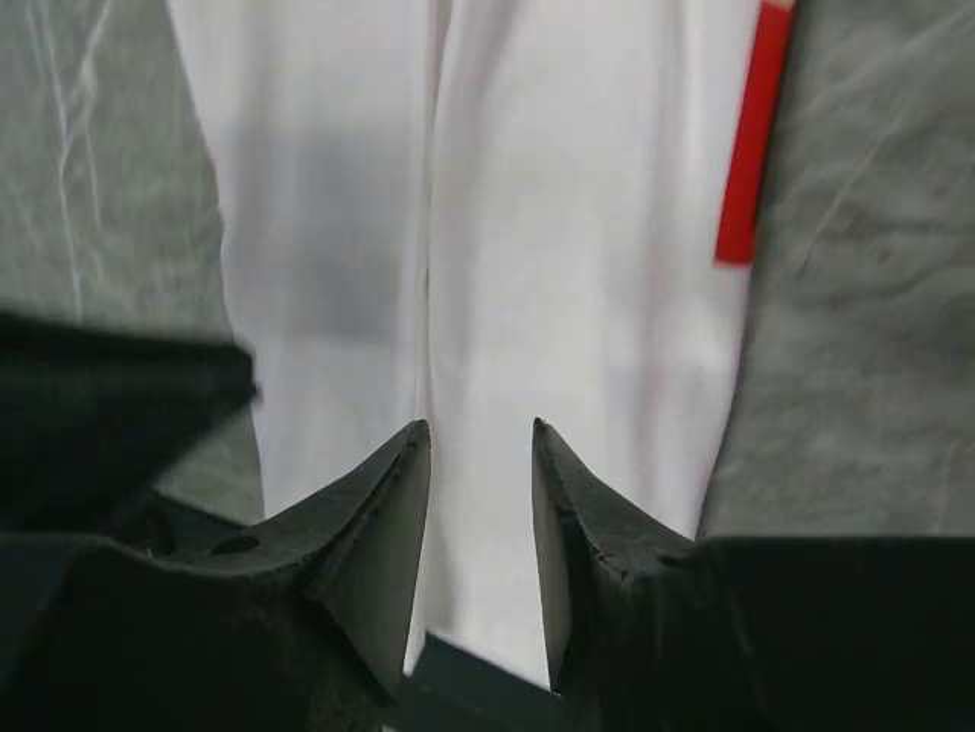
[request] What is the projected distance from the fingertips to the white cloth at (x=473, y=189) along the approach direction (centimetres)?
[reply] 10.7 cm.
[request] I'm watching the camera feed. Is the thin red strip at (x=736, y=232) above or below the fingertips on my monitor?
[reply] Above.
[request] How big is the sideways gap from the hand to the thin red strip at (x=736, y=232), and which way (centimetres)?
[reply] Right by 7.3 cm.
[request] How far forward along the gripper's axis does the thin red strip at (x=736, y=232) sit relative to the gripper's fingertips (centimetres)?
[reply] 5.8 cm.
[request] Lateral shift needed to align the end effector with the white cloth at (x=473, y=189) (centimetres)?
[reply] Left by 0.5 cm.
